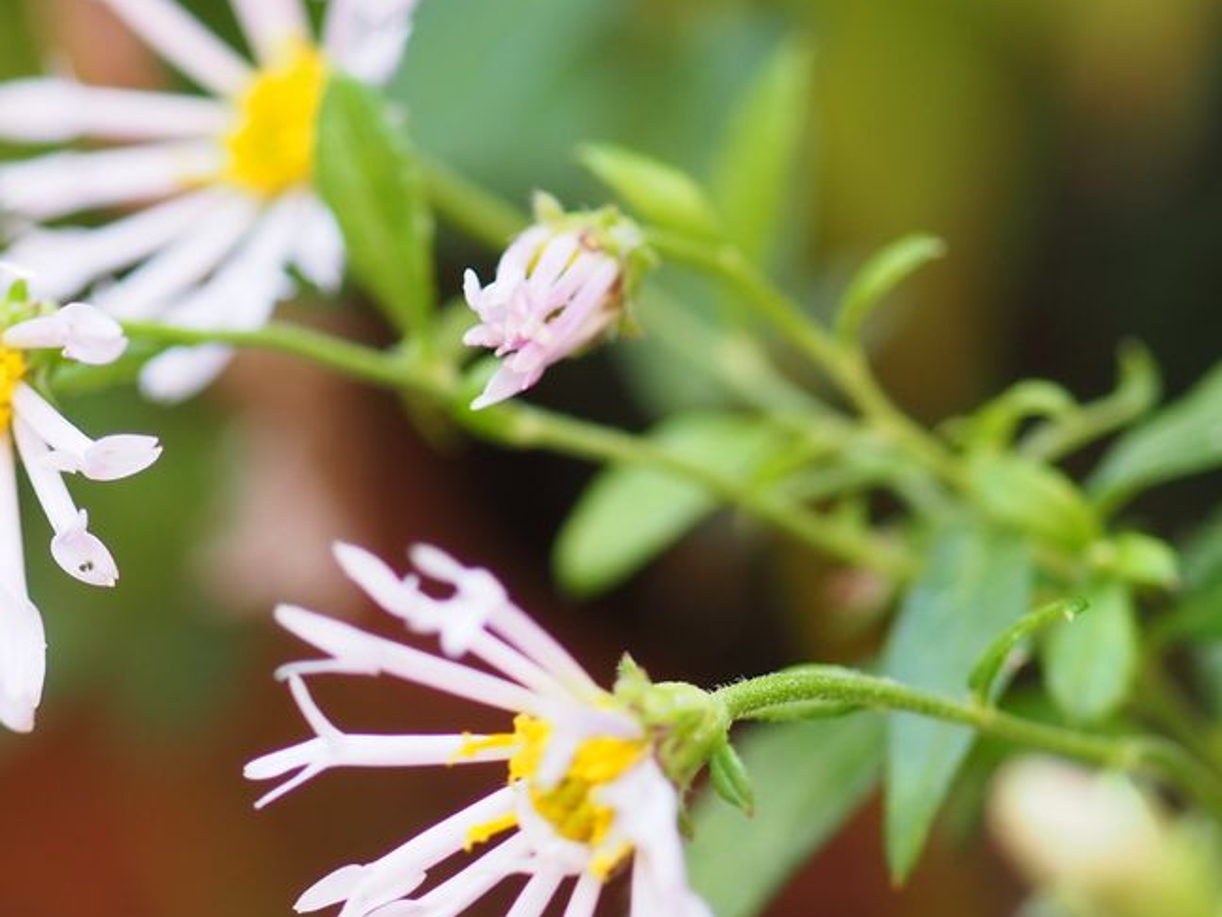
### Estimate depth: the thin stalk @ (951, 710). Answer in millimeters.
141 mm, roughly.

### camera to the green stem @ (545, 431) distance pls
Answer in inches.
Its depth is about 6.3 in.

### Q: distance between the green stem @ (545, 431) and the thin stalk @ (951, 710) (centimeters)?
Straight line: 2.8 cm.

